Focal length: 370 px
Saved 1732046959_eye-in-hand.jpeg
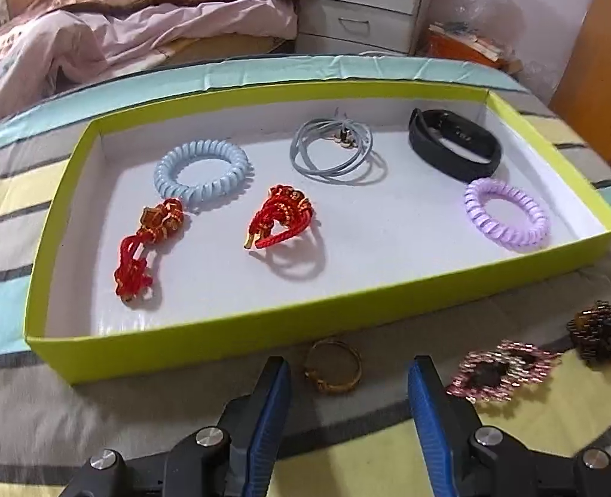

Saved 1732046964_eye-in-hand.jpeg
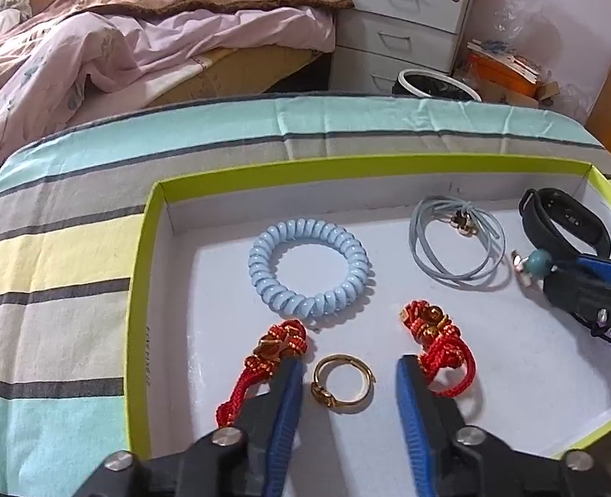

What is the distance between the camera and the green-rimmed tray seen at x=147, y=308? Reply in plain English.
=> Roughly 5.1 inches from the viewpoint.
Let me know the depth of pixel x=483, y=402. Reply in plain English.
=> Approximately 4.9 inches.
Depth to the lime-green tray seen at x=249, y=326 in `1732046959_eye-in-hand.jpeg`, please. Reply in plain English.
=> Maybe 4.5 inches.
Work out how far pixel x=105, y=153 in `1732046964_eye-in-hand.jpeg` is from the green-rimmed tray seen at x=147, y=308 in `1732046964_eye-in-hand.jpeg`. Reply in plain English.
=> About 6.2 inches, straight-line.
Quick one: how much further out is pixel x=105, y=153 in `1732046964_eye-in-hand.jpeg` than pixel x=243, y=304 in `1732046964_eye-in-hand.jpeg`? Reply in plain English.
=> by 3.0 inches
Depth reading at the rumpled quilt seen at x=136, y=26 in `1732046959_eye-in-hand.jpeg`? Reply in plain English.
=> Maybe 25.6 inches.
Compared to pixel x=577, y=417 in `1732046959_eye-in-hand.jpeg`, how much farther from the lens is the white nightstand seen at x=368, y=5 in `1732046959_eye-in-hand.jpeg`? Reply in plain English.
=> 32.9 inches, approximately.
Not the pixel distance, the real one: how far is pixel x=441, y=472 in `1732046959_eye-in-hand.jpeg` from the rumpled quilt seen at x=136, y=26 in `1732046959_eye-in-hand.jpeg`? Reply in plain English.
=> Close to 35.5 inches.
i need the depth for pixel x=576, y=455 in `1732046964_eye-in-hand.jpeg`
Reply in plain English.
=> Its depth is about 2.2 inches.
